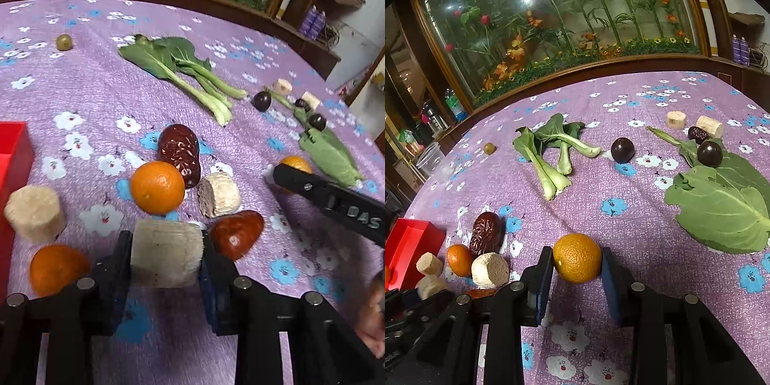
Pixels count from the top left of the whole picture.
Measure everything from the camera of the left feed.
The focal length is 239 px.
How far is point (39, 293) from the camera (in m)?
0.095
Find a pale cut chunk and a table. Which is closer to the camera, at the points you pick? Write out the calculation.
Pale cut chunk: pixel (165, 252), depth ≈ 10.0 cm
Table: pixel (86, 95), depth ≈ 21.6 cm
Depths: 10.0 < 21.6
Closer: pale cut chunk
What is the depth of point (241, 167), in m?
0.202
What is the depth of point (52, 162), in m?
0.163
